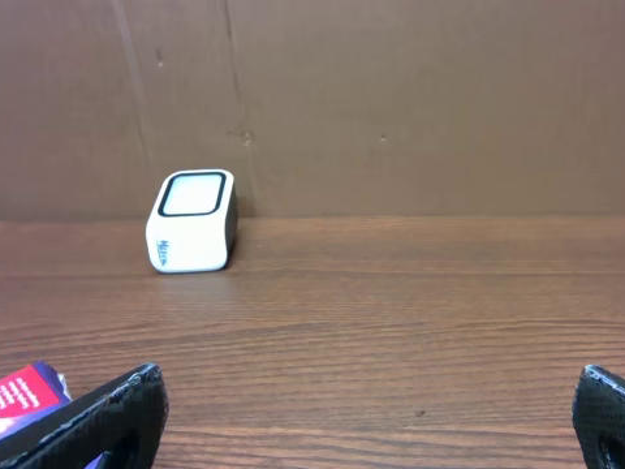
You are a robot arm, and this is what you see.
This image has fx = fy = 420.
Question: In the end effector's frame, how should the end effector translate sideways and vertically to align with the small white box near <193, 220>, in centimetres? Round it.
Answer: left by 20 / down by 12

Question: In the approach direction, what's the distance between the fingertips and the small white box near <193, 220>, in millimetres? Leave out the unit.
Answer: 373

